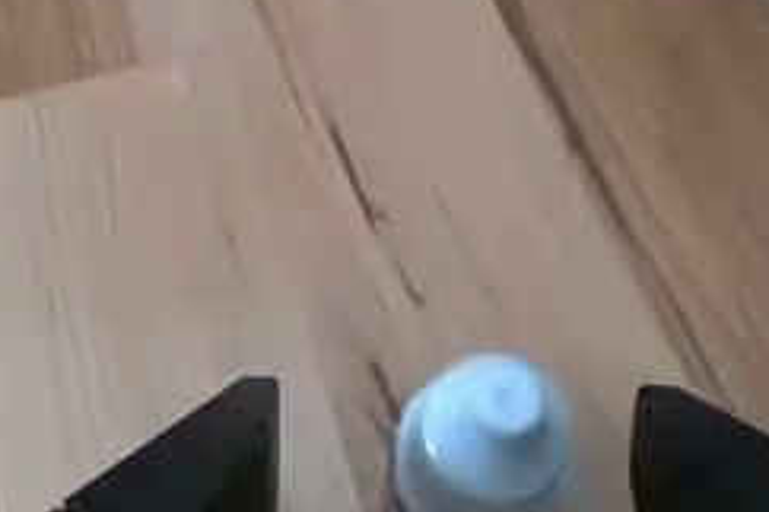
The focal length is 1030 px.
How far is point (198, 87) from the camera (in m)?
0.151
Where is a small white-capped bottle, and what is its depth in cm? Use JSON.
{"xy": [478, 459], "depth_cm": 8.7}
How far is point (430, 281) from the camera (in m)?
0.139
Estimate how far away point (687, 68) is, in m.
0.156
